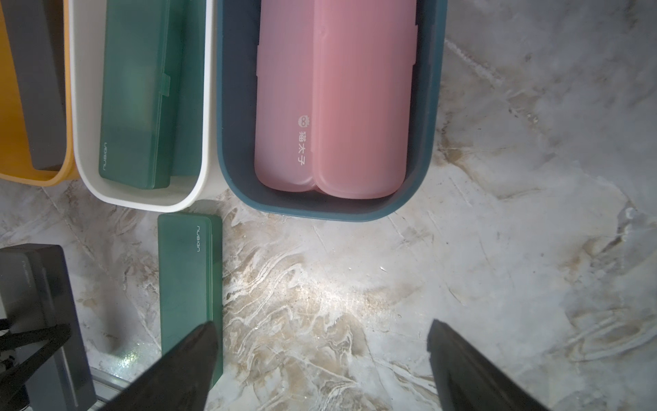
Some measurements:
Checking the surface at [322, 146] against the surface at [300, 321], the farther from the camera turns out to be the surface at [300, 321].
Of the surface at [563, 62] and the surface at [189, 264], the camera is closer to the surface at [563, 62].
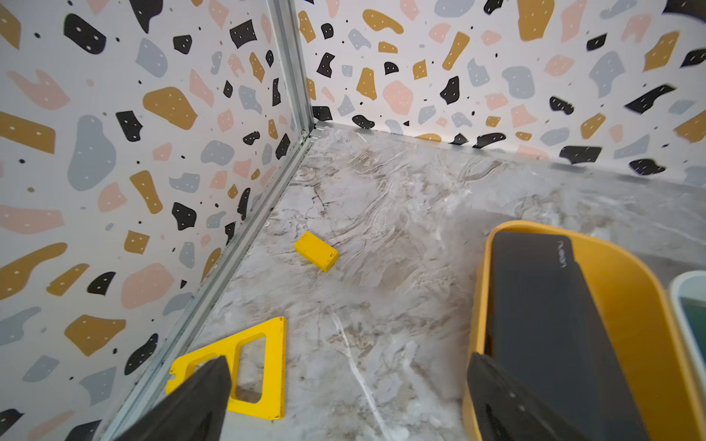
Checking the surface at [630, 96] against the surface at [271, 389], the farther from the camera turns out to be the surface at [630, 96].
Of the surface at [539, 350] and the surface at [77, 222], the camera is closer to the surface at [539, 350].
